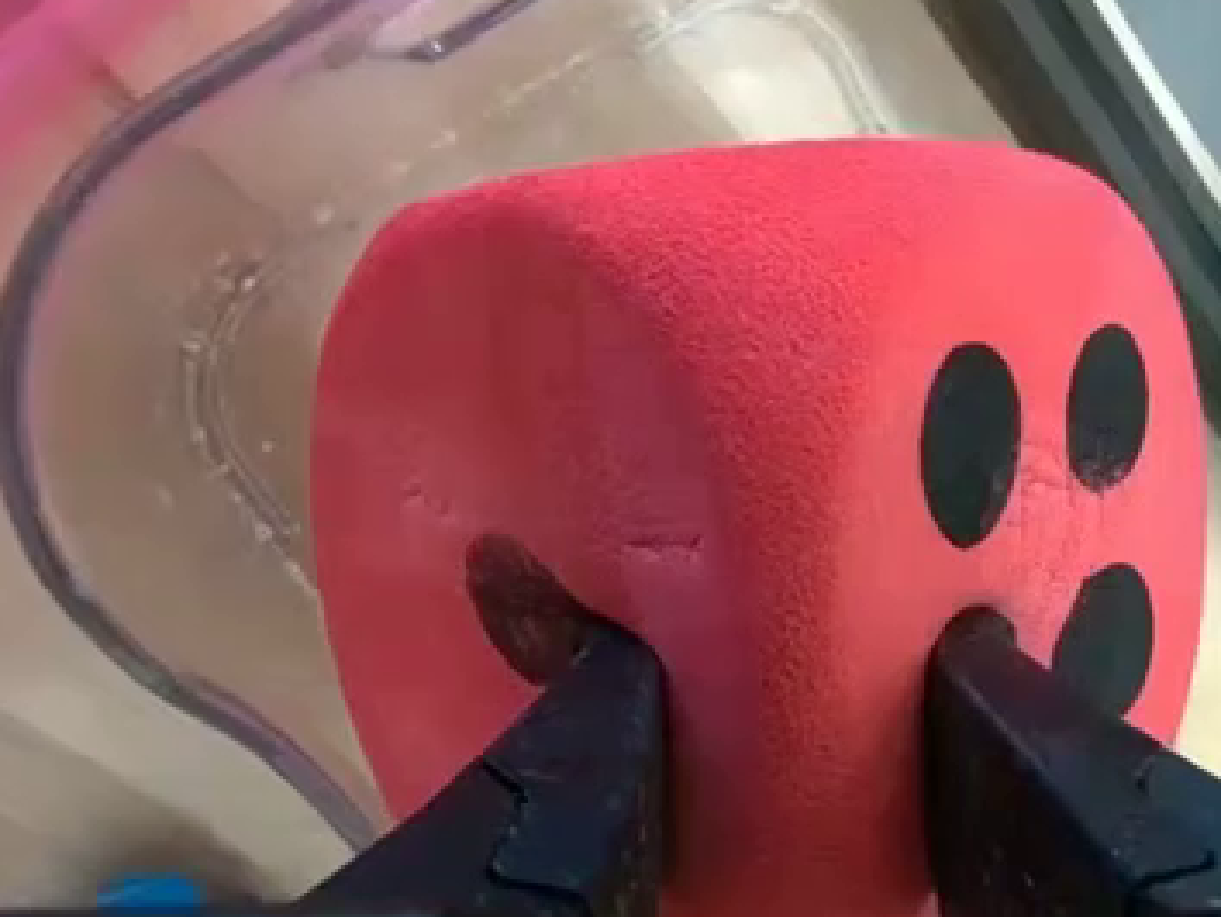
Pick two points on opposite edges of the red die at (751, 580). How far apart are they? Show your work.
Actual span ≈ 9.9 cm
Edges: (322, 580), (1198, 580)
Span in pixels = 1198 − 322 = 876 px
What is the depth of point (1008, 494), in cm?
10.2
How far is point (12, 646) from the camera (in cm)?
17.9
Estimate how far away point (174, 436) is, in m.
0.187
